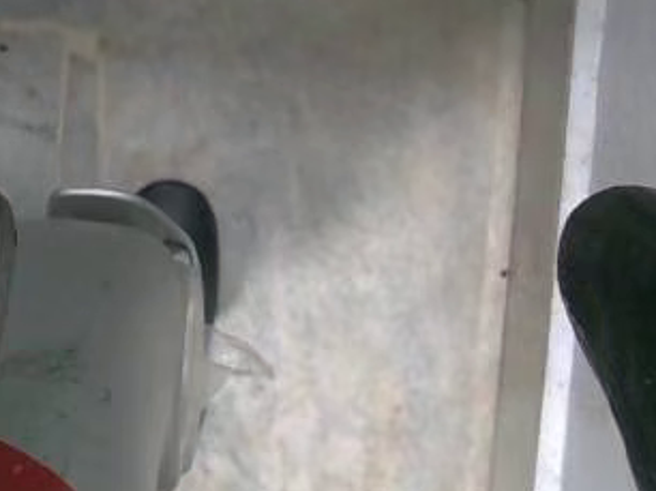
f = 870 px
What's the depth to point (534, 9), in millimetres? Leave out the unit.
599
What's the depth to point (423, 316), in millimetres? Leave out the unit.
651
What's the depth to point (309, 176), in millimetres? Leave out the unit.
622
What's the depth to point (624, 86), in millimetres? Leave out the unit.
505
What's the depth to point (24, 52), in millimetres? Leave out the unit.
585
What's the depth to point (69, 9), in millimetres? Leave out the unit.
583
